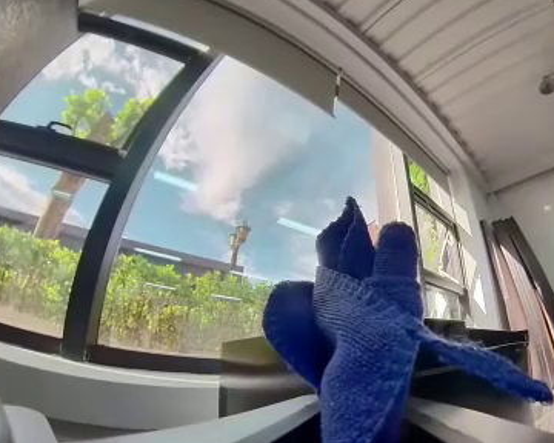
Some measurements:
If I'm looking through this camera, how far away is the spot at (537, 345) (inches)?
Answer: ~37.6 in
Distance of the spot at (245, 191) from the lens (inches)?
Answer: ~47.1 in
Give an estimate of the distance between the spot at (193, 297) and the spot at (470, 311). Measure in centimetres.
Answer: ~226.9 cm
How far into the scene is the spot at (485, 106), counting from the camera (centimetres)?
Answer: ~185.0 cm
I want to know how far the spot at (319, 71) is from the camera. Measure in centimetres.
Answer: ~170.3 cm
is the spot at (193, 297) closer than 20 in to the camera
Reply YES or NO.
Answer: NO
